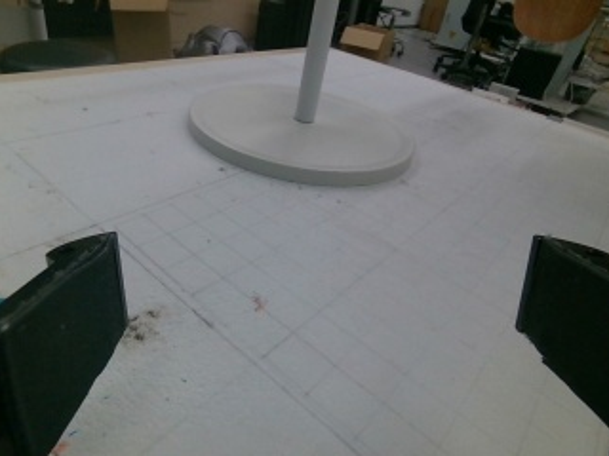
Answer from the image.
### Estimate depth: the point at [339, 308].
Around 21 cm.

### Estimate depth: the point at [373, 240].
Around 27 cm.

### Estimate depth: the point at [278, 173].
Around 31 cm.

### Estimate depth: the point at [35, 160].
Around 27 cm.

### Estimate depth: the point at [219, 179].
Around 30 cm.

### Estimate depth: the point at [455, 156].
Around 43 cm.

